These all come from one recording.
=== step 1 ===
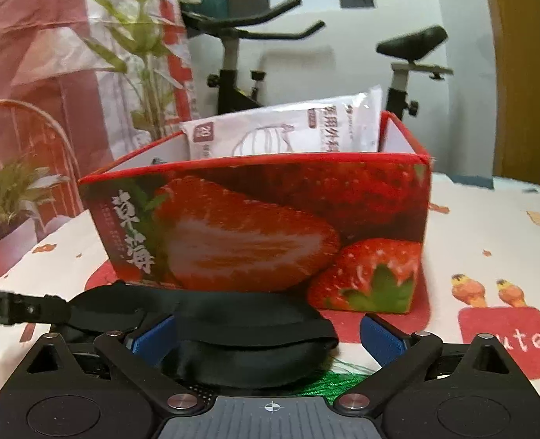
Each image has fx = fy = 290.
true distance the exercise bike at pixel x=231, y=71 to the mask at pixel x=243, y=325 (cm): 94.9
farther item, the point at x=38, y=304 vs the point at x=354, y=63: point at x=354, y=63
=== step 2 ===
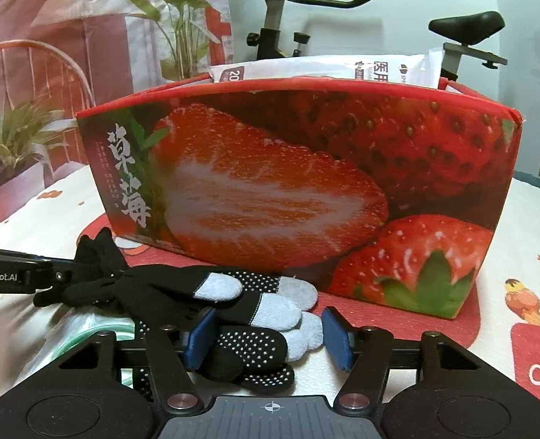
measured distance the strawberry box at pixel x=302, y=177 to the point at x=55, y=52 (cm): 54.5
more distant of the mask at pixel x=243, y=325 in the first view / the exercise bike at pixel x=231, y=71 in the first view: exercise bike
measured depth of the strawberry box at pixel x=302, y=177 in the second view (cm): 14.3
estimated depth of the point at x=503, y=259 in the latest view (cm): 18.5
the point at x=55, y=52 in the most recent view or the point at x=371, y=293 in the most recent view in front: point at x=371, y=293 in the most recent view
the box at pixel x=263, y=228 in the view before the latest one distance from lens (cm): 20.4
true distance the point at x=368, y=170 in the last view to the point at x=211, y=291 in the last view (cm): 10.3
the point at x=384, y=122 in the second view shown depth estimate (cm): 11.2
